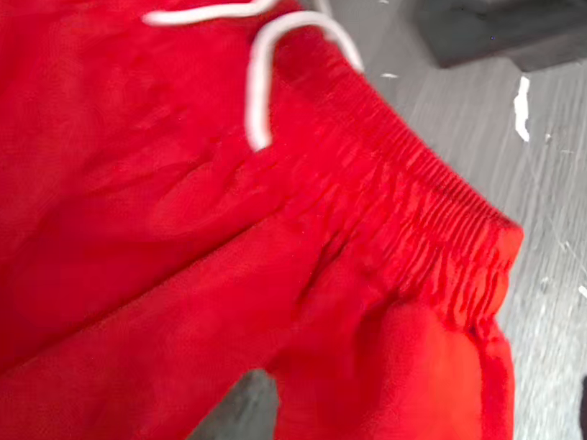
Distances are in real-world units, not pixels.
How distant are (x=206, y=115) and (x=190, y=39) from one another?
2.9 cm

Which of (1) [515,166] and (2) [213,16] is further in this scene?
(1) [515,166]

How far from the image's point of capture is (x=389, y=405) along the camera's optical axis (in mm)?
176

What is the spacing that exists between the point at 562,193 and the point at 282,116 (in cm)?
13.8

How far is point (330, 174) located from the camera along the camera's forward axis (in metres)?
0.196

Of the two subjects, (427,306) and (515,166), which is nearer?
(427,306)

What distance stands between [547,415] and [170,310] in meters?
0.155

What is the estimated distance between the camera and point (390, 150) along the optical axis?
0.640ft

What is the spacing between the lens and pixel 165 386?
19.0 centimetres

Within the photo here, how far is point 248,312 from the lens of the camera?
194 mm

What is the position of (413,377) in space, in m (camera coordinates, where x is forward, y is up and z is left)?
(0.177, -0.051, -0.044)

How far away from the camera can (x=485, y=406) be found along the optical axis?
0.184 metres

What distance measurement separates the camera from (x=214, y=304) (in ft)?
0.635

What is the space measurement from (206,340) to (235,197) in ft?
0.156

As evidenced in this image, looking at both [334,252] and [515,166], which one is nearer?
[334,252]

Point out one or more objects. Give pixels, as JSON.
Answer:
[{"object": "white drawstring", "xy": [261, 70]}]

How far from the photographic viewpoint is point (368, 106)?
19.9 centimetres

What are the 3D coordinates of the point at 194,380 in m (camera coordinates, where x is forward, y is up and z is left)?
(0.190, -0.049, 0.030)
